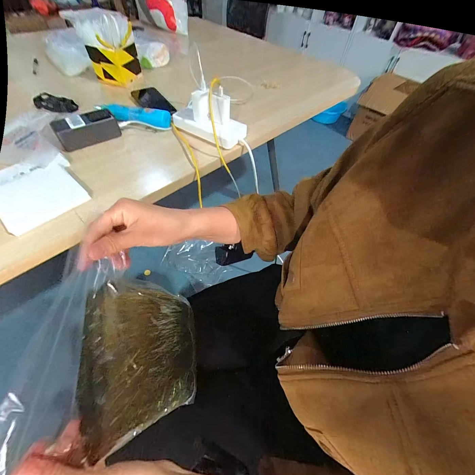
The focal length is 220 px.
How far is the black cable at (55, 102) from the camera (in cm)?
61.5
